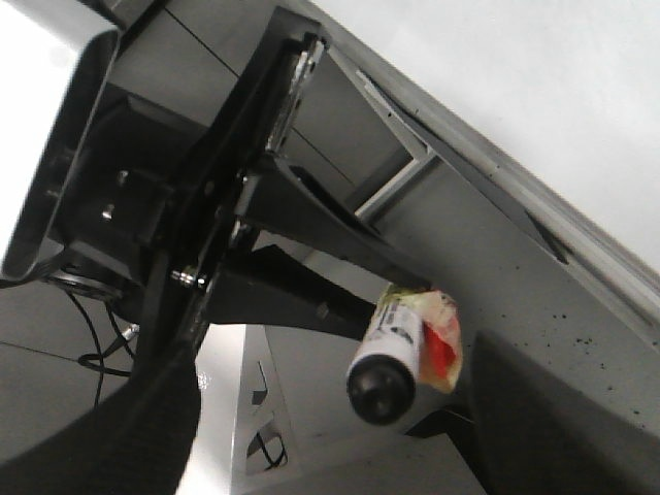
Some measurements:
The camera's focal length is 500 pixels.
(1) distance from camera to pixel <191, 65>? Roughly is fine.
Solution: ~100 centimetres.
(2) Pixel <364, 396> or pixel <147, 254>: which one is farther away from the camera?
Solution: Pixel <147, 254>.
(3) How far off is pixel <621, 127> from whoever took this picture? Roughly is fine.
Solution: ~22 centimetres.
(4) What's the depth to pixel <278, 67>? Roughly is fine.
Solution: ~18 centimetres.
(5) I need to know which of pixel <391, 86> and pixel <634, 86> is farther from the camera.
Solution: Pixel <391, 86>.
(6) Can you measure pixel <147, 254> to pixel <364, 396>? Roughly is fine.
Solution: ~9 centimetres.
